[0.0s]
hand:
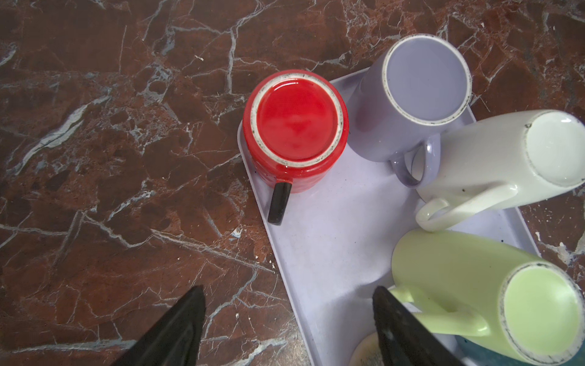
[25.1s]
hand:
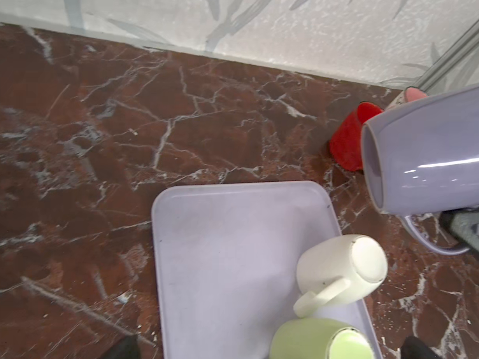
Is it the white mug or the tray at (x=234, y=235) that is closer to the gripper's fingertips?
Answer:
white mug
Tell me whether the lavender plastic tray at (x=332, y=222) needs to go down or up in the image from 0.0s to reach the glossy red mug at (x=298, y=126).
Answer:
up
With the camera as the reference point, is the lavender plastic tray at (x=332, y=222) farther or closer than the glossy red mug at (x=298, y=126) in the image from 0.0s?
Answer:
farther
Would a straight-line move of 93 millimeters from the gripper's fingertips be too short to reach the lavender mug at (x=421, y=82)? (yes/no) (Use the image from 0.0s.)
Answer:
Yes.
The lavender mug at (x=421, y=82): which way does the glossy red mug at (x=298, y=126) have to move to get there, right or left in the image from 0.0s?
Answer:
right
